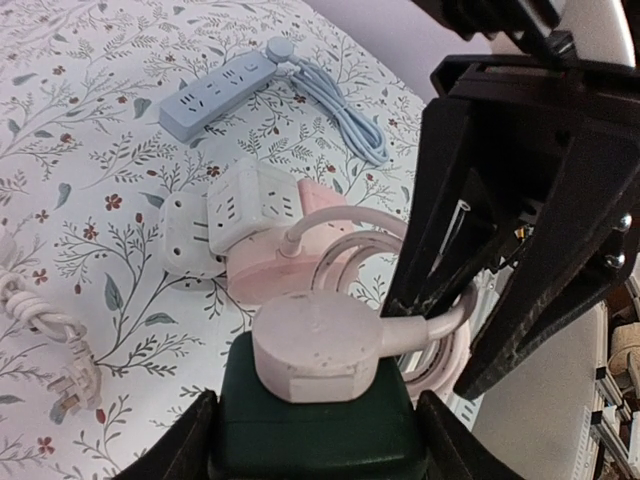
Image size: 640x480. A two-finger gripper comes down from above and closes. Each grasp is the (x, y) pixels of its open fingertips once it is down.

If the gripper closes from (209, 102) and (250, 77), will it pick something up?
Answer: No

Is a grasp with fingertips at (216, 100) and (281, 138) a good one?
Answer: No

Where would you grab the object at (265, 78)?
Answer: [[199, 73], [258, 110]]

